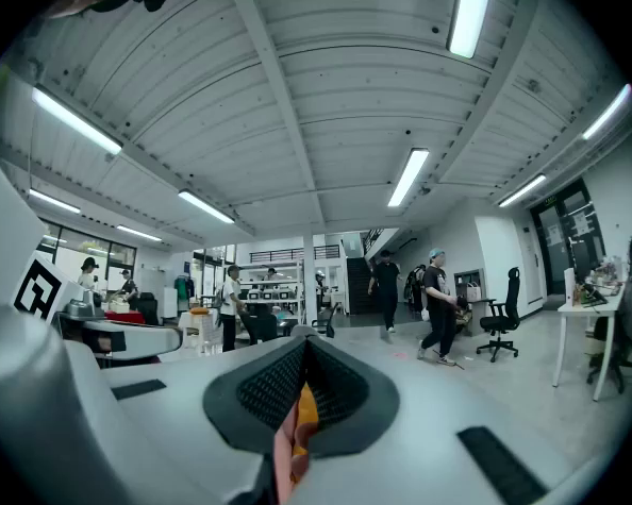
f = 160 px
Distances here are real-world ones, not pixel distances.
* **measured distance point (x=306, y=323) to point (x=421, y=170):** 3.7 m
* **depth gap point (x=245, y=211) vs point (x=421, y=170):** 1.0 m
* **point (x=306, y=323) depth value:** 3.5 m
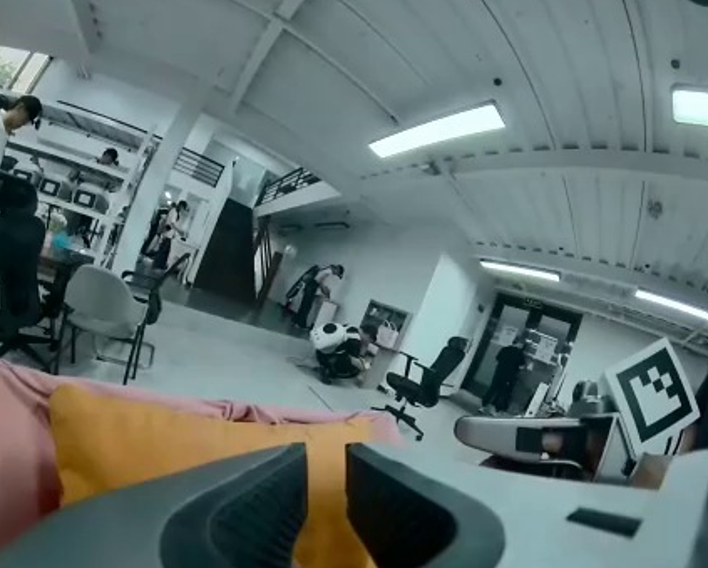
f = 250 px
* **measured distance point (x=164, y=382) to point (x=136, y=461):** 2.0 m
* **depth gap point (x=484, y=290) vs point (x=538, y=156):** 2.9 m
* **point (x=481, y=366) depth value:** 4.9 m
